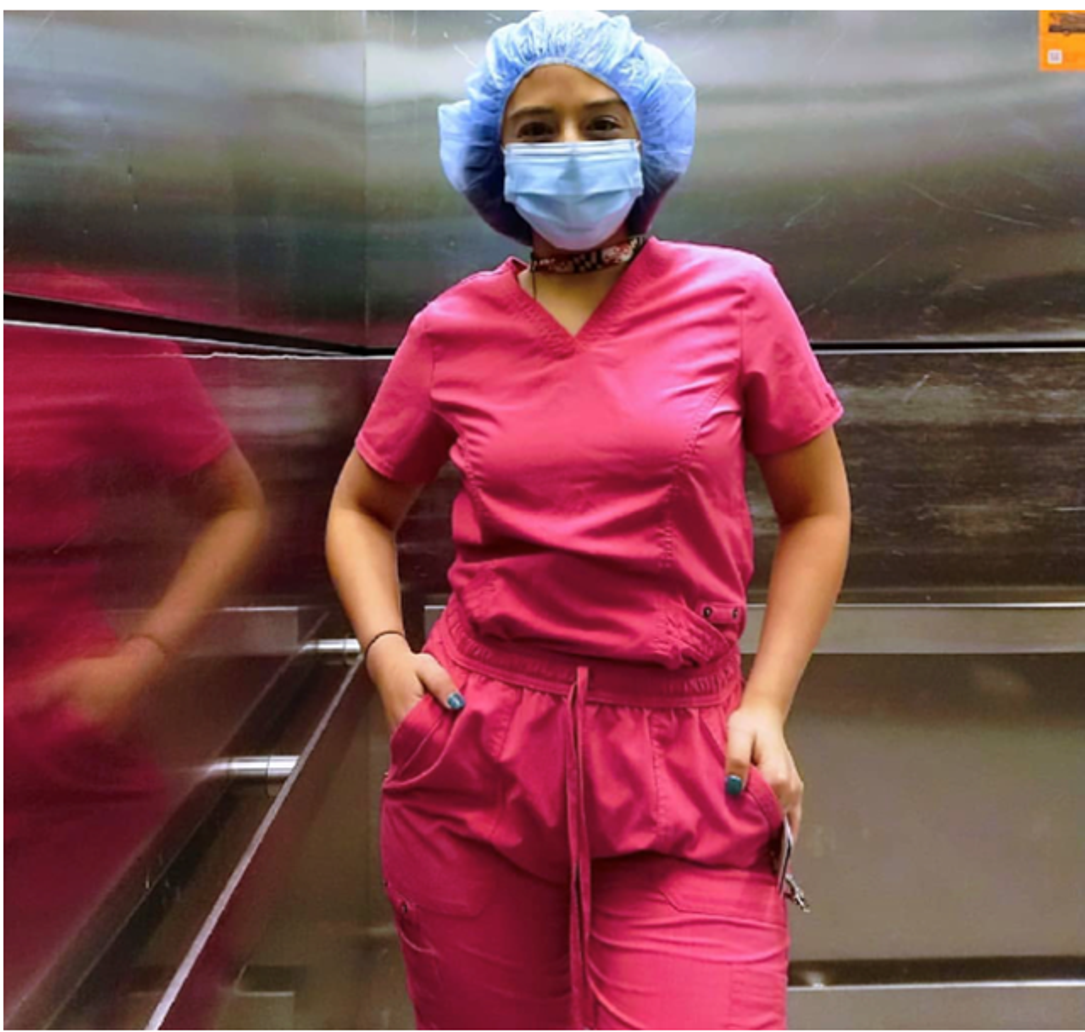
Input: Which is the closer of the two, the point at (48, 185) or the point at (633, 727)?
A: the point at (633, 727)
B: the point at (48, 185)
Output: B: the point at (48, 185)
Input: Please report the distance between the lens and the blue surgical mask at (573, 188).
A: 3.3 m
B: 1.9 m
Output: B: 1.9 m
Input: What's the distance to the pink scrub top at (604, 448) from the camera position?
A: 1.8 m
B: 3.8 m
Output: A: 1.8 m
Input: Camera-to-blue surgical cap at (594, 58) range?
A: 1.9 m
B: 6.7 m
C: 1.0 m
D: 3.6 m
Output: A: 1.9 m
